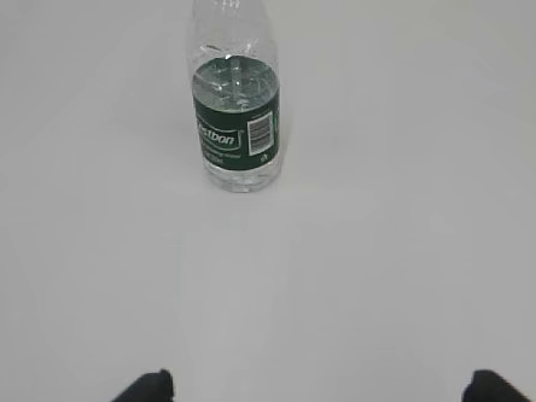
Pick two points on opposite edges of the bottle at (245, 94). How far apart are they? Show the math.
True span: about 5.7 cm
Edge pixels: (192, 98), (279, 92)
Span in the image = sqrt((279 - 192)^2 + (98 - 92)^2) = 87 px
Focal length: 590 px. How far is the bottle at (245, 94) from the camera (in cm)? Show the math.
Depth = focal length * true span / span in the image = 590 * 5.7 / 87 = 38.7 cm
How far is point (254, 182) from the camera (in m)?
0.446
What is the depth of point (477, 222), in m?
0.440
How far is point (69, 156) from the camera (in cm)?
47.0
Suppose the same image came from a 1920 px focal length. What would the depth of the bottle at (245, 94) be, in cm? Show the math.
Depth = focal length * true span / span in the image = 1920 * 5.7 / 87 = 125.8 cm
